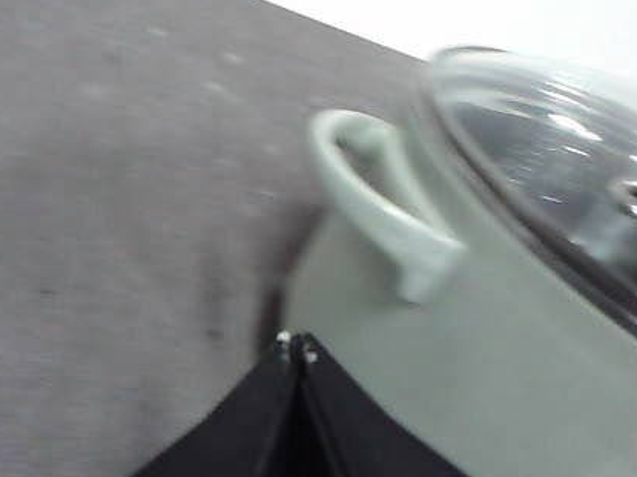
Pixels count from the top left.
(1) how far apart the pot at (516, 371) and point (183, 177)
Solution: About 0.252 m
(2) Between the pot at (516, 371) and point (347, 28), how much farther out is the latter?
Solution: About 0.590 m
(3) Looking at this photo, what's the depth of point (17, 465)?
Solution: About 0.226 m
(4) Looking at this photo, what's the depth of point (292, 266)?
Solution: About 0.375 m
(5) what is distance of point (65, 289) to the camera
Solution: About 0.293 m
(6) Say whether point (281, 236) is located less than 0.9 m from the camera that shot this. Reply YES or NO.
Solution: YES
